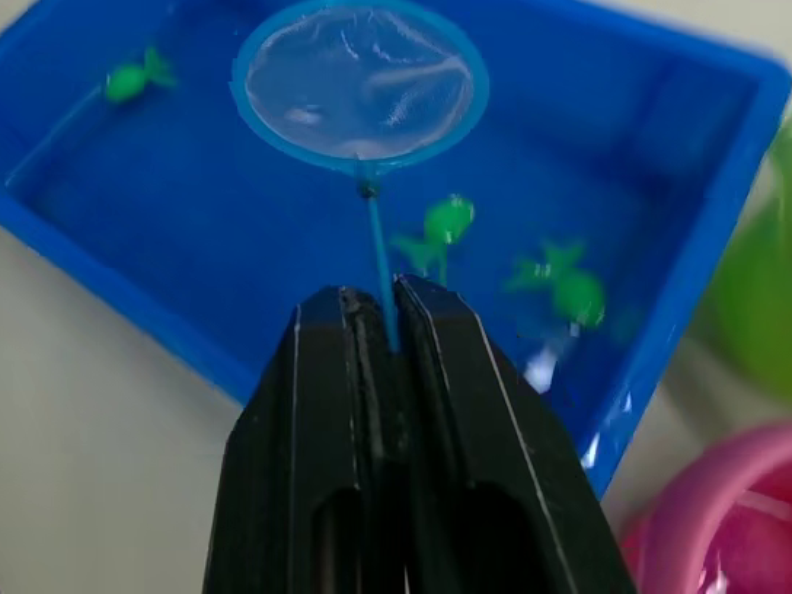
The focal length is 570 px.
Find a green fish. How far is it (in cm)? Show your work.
Position in the image: (131, 77)
Edge pixels: (106, 84), (167, 65)
Size in the image = sqrt((167 - 106)^2 + (84 - 65)^2) = 64 px
True size: about 3.6 cm
Depth = focal length * true size / size in the image = 570 * 3.6 / 64 = 32.1 cm
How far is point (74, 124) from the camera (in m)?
0.29
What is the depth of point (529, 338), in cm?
22.3
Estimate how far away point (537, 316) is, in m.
0.23
